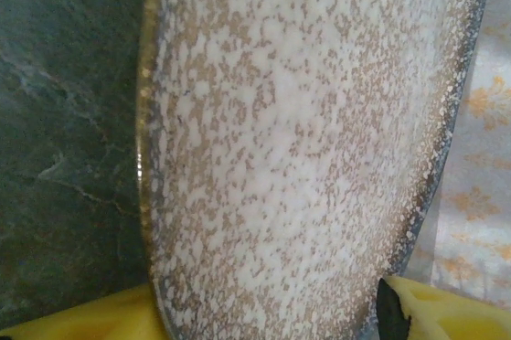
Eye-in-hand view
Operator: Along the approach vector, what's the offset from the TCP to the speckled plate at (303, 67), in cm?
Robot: 4.7 centimeters
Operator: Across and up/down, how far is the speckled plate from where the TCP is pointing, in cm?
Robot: 0.6 centimeters to the right; 5.0 centimeters up
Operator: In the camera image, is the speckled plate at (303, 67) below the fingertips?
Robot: no
